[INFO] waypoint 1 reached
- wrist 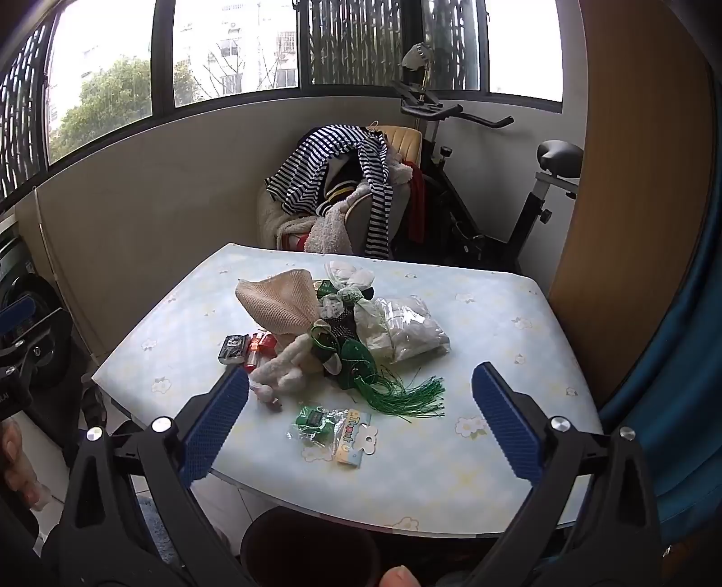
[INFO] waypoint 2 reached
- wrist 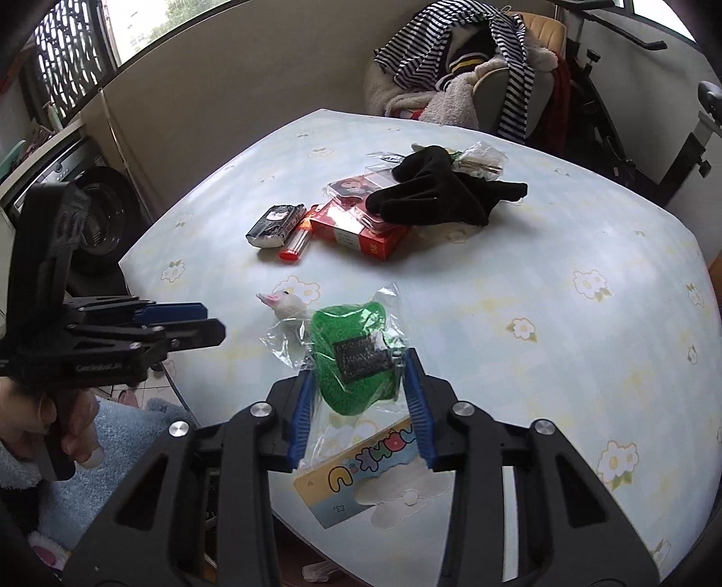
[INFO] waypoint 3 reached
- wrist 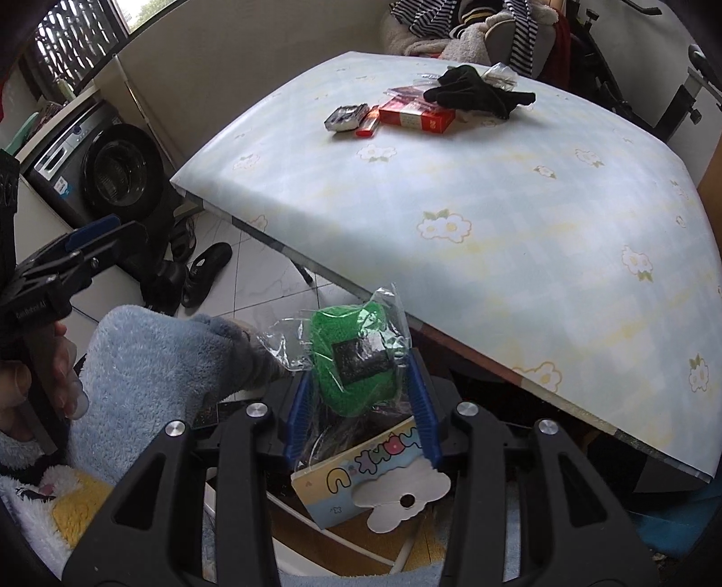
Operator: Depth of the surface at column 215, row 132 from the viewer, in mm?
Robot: The camera is 1061 millimetres from the surface at column 215, row 132.
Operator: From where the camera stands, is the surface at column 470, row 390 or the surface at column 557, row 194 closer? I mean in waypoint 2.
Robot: Looks like the surface at column 470, row 390.
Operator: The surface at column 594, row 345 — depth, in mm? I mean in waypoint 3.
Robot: Roughly 147 millimetres from the viewpoint.
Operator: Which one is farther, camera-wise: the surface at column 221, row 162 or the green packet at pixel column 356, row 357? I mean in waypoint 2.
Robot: That's the surface at column 221, row 162.
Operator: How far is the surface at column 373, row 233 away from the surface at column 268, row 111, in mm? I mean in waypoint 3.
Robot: Looks like 408 millimetres.
